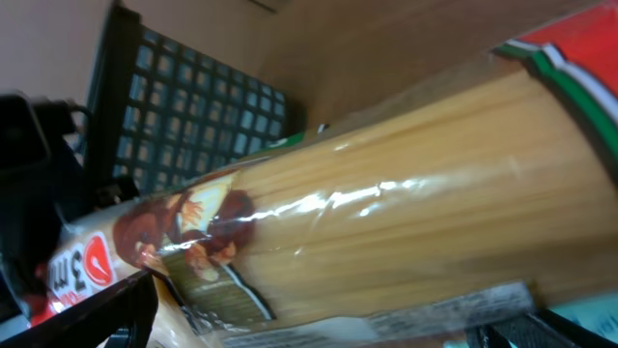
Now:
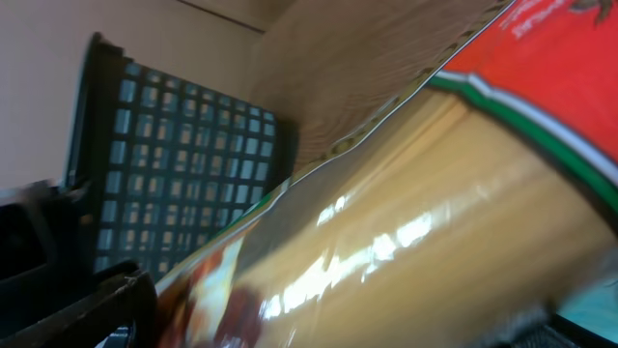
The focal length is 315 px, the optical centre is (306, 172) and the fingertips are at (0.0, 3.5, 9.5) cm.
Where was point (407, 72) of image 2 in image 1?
[431, 62]
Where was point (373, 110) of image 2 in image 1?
[387, 97]
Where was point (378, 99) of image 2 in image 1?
[393, 89]
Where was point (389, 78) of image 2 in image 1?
[410, 69]
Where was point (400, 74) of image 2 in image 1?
[422, 65]
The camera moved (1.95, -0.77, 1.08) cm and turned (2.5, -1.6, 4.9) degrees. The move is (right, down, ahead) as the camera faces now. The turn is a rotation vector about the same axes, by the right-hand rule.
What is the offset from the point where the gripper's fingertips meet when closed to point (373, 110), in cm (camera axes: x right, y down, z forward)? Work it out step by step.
Same point in image 1: (387, 97)
Lens distortion: small
With the camera's turn undone = (387, 97) rotated by (-2.5, 1.6, -4.9) degrees = (389, 104)
Shift in x = 389 - 373 = 16 px
Pixels from centre = 389 - 306 = 83 px
Depth = (focal length × move right - pixels from centre × move ahead) / shift = (315 × 1.95 - 83 × 1.08) / 16 = (614.25 - 89.64) / 16 = 524.61 / 16 = 32.8 cm
Right of the camera = (x - centre x) × depth / focal length = (373 - 306) × 32.8 / 315 = 7.0 cm
Down from the camera = (y - centre y) × depth / focal length = (110 - 172) × 32.8 / 315 = -6.5 cm
Offset = (right, down, depth) - fingertips = (7.0, -6.5, 32.8) - (0.0, 3.5, 9.5) = (7.0, -10.0, 23.3) cm
Between the fingers? no
